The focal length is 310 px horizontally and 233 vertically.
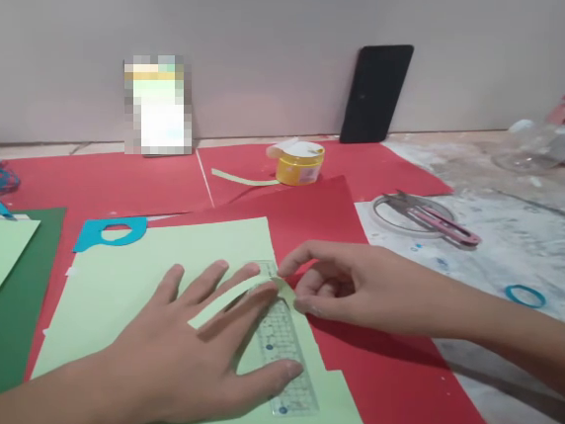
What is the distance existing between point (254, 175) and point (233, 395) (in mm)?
349

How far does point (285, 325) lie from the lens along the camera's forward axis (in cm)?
23.8

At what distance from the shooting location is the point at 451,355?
241 mm

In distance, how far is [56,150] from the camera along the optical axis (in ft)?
1.469

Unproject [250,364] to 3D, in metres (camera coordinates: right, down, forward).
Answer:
(-0.021, 0.141, 0.205)

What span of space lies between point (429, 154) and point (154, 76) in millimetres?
446

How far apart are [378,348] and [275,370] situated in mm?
87

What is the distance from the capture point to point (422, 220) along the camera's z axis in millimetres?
378

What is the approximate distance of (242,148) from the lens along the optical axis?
1.738 feet

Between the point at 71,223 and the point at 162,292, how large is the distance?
0.546 ft

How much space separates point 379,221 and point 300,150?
14.5cm

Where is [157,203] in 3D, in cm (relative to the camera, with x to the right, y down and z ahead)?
(-15.0, -1.5, 35.9)

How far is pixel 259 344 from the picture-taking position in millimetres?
220

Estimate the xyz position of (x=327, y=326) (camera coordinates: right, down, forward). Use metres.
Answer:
(0.034, 0.117, 0.242)

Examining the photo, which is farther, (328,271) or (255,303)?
(328,271)

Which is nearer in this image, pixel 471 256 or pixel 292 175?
pixel 471 256

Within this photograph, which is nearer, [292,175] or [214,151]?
[292,175]

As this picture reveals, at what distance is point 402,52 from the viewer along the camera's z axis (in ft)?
1.658

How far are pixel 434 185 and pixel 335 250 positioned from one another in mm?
279

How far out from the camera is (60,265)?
249 mm

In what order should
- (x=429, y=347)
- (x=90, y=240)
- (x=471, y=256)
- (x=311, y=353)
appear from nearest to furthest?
(x=311, y=353)
(x=429, y=347)
(x=90, y=240)
(x=471, y=256)

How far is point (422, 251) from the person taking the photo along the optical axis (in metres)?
0.343

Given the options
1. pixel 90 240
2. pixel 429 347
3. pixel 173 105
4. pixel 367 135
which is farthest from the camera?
pixel 367 135
